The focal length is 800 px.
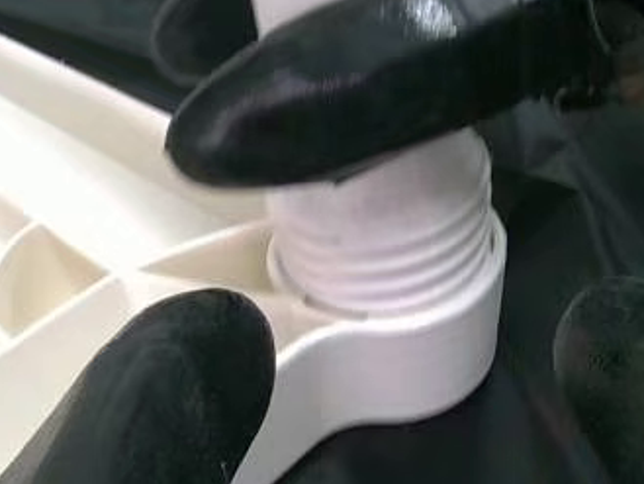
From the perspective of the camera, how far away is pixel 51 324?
15.3 cm

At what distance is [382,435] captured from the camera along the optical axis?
0.538 feet

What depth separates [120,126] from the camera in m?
0.22

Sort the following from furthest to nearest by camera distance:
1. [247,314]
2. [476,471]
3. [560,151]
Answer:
[560,151] > [476,471] > [247,314]

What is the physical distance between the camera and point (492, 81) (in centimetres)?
11.2

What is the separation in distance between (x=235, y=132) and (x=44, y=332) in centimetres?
6.7

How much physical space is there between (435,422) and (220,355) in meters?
0.09

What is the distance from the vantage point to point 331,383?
0.15 meters

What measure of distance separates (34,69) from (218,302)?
180mm

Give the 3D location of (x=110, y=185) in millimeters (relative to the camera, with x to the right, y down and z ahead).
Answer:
(-57, -15, 217)

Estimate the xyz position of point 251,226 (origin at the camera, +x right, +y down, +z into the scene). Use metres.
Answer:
(-0.015, -0.003, 0.173)

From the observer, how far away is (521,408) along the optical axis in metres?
0.16

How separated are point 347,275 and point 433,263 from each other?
1.6 centimetres

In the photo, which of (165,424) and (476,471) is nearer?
(165,424)

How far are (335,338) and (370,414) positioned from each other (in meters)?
0.02

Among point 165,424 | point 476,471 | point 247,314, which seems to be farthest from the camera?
point 476,471

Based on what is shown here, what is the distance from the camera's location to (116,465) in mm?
62

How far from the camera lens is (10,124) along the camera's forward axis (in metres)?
0.25

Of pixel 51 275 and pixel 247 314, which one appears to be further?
pixel 51 275

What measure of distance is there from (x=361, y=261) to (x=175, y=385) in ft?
0.26

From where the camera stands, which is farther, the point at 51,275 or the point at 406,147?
the point at 51,275

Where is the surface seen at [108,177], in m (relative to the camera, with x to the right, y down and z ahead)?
(-0.058, -0.017, 0.220)

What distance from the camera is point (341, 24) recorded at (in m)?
0.11
